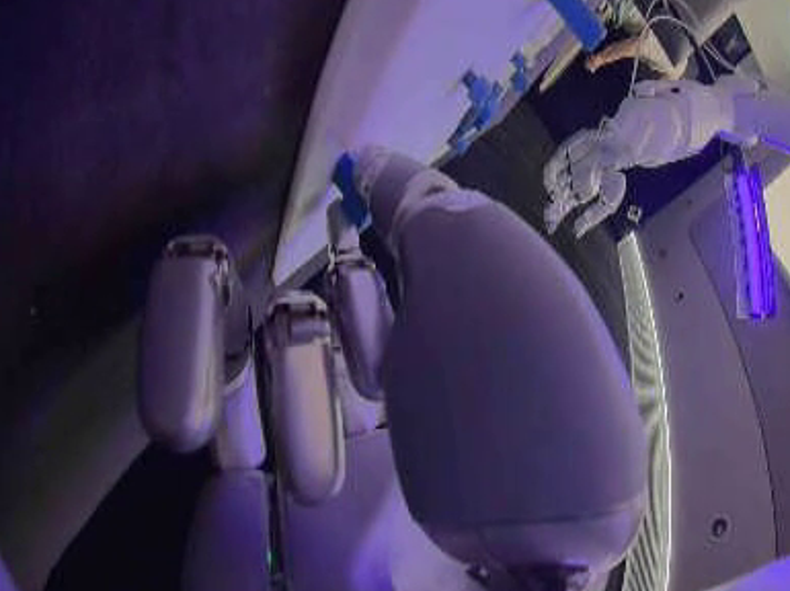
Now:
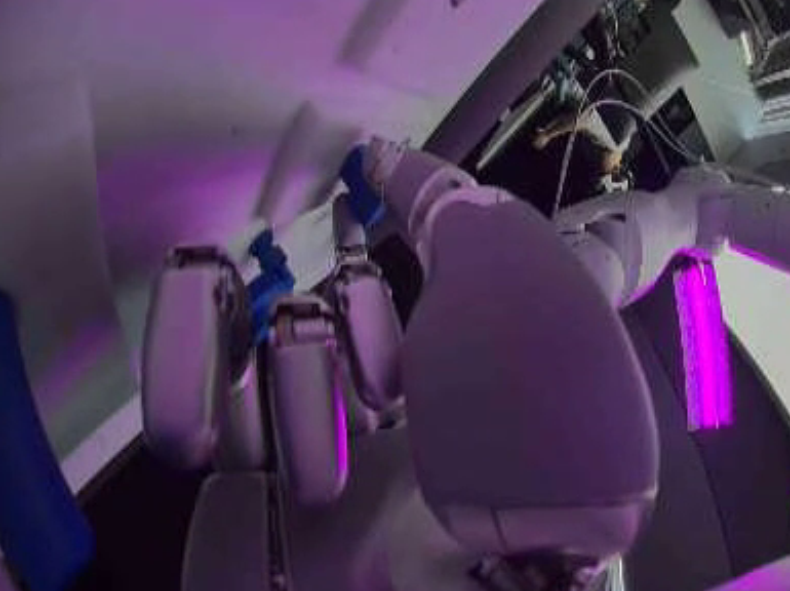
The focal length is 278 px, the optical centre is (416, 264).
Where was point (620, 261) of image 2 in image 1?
[678, 117]
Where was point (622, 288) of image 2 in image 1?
[680, 136]
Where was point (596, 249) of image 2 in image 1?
[662, 105]
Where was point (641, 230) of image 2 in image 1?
[690, 100]
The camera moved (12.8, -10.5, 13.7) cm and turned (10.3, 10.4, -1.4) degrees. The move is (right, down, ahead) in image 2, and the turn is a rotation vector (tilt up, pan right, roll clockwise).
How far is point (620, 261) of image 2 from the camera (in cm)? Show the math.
Match in image 1: (678, 117)
Lens distortion: too large to triangulate
Depth by eye ~ 23.6 cm
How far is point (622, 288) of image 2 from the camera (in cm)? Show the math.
Match in image 1: (680, 136)
Lens distortion: too large to triangulate
Depth by eye ~ 24.1 cm
